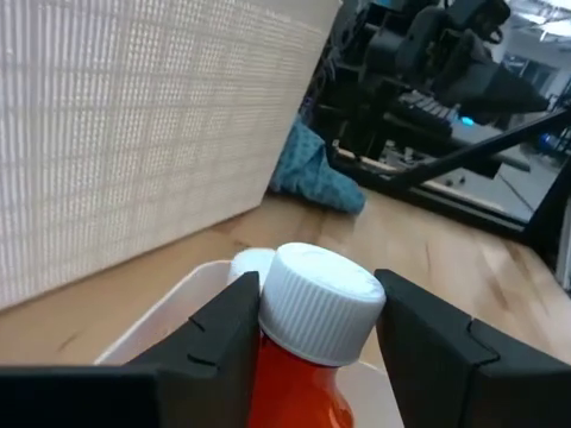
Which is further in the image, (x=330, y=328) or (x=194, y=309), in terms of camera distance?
(x=194, y=309)

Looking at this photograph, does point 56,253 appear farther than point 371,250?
No

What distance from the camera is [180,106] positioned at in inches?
9.76

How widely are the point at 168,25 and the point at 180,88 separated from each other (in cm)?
4.0

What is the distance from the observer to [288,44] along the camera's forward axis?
31.1 cm

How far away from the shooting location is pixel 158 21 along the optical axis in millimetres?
202

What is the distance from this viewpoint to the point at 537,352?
6.1 centimetres

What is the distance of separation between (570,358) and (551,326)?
46 mm

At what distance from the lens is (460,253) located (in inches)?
18.93

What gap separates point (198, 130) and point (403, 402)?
0.233m

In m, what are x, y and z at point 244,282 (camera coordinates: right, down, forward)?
(-0.010, 0.017, 0.095)

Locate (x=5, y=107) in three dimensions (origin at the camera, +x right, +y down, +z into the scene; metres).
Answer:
(-0.120, -0.046, 0.163)

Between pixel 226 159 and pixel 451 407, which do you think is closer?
pixel 451 407

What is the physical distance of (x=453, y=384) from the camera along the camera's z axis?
63mm

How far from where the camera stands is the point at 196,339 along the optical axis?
65 millimetres

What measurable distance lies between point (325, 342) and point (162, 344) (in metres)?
0.037

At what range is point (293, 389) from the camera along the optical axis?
9.0 cm
